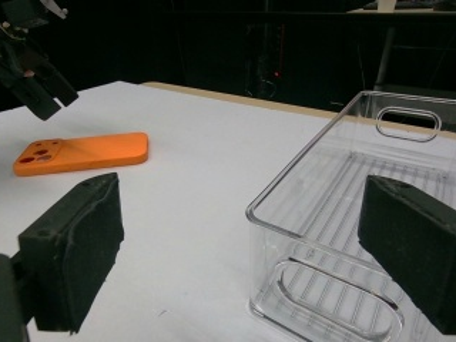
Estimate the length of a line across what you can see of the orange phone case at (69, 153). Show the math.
True size: about 15.1 cm
Endpoints: (16, 159), (147, 146)
Apparent size = sqrt((147 - 16)^2 + (159 - 146)^2) = 132 px
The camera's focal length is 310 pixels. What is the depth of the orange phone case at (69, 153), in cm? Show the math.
Distance = focal length * true size / apparent size = 310 * 15.1 / 132 = 35.5 cm
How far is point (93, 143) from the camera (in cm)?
39.5
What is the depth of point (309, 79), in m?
2.003
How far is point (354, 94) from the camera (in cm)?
185.4
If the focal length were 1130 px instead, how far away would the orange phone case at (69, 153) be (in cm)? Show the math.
Distance = focal length * true size / apparent size = 1130 * 15.1 / 132 = 129.3 cm
